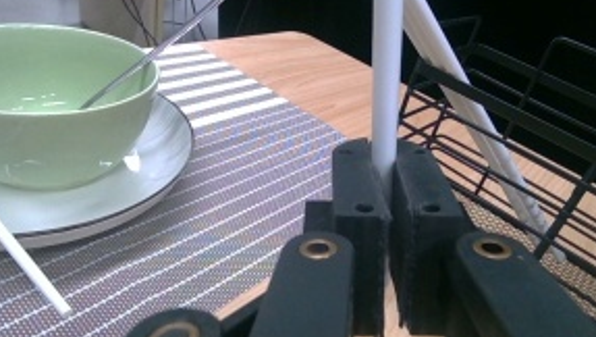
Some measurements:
Camera-to-mat at (233, 202) range?
A) 0.306 m
B) 0.449 m
-> A) 0.306 m
need distance the metal spoon at (158, 50) to the mat at (233, 202)
A) 0.038 m
B) 0.064 m
C) 0.022 m
D) 0.109 m
-> D) 0.109 m
Work out how far the point at (453, 173) is from the camera's viewpoint.
A) 0.787 m
B) 1.575 m
C) 0.393 m
-> C) 0.393 m
distance camera the plate at (156, 157)
A) 0.537 m
B) 0.923 m
C) 1.587 m
D) 0.312 m
-> D) 0.312 m
What is the depth value of the point at (104, 165)?
A) 0.267 m
B) 0.386 m
C) 0.128 m
D) 0.185 m
-> A) 0.267 m
Pick the nearer of the point at (302, 146) and the metal spoon at (158, 50).
A) the point at (302, 146)
B) the metal spoon at (158, 50)
-> B) the metal spoon at (158, 50)
the chopstick at (389, 28) further than 0.062 m from cam
A) Yes
B) No
-> A) Yes
